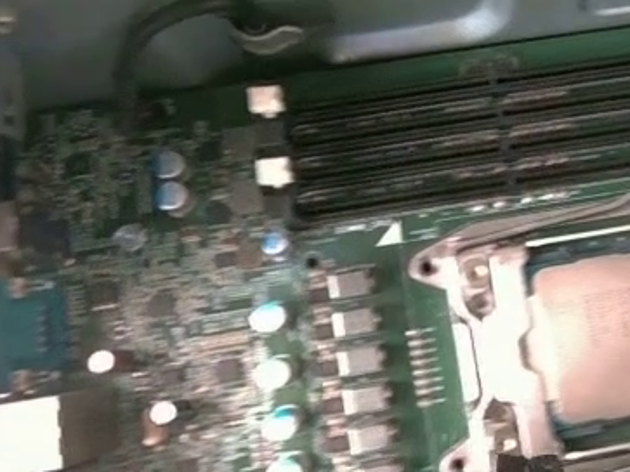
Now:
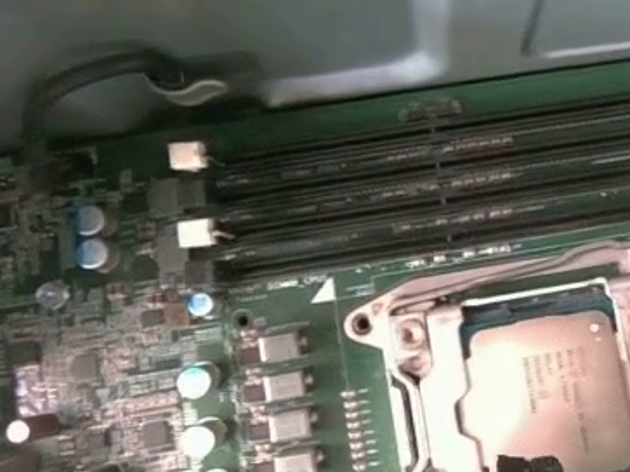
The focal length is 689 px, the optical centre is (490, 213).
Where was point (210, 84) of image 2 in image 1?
[289, 30]
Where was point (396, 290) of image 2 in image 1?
[459, 234]
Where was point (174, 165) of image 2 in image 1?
[252, 109]
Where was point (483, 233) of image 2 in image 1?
[542, 178]
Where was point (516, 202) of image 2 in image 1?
[571, 150]
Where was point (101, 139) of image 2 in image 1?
[178, 92]
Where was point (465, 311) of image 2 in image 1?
[527, 251]
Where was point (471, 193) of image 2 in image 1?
[529, 141]
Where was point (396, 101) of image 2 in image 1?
[456, 57]
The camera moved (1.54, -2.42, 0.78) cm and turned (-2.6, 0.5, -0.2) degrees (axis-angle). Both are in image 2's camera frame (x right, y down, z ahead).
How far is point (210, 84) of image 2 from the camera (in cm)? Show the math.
In image 1: (289, 30)
Lens distortion: small
Without the rotation = (289, 30) rotated by (2.6, -0.5, 0.2) degrees = (280, -5)
Parallax in y = -5 - 84 = -89 px
Pixels from centre = -5 - 213 = -218 px
Depth = (focal length * move down - pixels from centre * move ahead) / parallax = (689 * (-2.42) - (-218) * 0.78) / (-89) = (-1667.38 - (-170.04)) / (-89) = -1497.34 / (-89) = 16.8 cm
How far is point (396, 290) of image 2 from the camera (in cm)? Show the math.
In image 1: (459, 234)
Lens distortion: small
Without the rotation = (459, 234) rotated by (2.6, -0.5, 0.2) degrees = (453, 203)
Parallax in y = 203 - 290 = -87 px
Pixels from centre = 203 - 213 = -10 px
Depth = (focal length * move down - pixels from centre * move ahead) / parallax = (689 * (-2.42) - (-10) * 0.78) / (-87) = (-1667.38 - (-7.8)) / (-87) = -1659.58 / (-87) = 19.1 cm
